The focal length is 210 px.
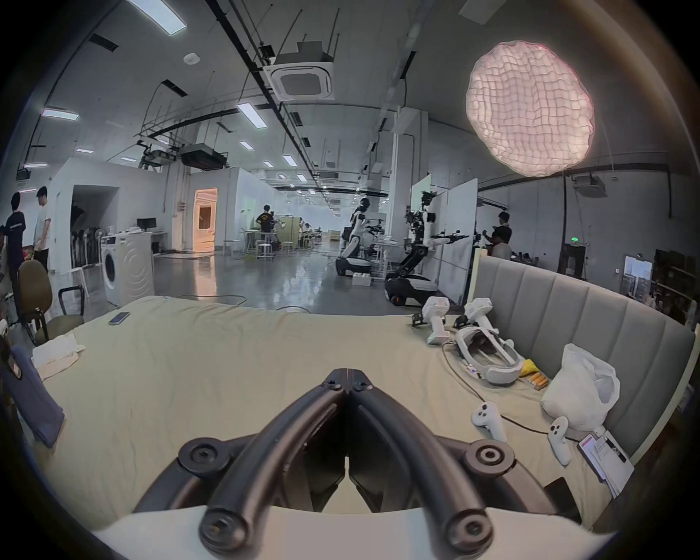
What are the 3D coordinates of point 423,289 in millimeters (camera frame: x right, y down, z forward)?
(928, 118, 2533)

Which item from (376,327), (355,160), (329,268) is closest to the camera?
(376,327)

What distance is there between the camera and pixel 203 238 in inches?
239.16

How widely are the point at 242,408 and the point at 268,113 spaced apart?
585.8 centimetres

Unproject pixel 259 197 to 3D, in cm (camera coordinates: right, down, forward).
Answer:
(-326.9, -298.6, 662.4)

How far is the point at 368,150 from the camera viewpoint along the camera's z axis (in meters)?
6.292

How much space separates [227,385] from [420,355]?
0.617 meters

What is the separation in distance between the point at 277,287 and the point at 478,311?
2.782 metres

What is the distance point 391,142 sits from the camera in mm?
5677

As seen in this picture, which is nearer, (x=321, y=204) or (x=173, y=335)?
(x=173, y=335)

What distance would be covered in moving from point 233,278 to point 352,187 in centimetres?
526.5

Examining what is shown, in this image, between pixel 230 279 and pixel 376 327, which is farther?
pixel 230 279

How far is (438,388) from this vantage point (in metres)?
0.503

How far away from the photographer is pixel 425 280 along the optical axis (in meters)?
2.667

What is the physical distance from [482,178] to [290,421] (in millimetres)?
8792

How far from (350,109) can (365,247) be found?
4.597 meters

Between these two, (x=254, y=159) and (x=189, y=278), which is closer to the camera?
(x=189, y=278)

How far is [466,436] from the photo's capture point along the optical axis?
330 mm

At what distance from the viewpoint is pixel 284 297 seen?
8.593ft

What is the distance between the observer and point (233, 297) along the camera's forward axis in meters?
2.417

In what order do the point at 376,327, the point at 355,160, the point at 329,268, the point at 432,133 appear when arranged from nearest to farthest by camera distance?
1. the point at 376,327
2. the point at 329,268
3. the point at 432,133
4. the point at 355,160

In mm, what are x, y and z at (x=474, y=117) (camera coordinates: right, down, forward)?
(794, -1043, 889)

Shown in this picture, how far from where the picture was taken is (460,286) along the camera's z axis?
8.448 feet
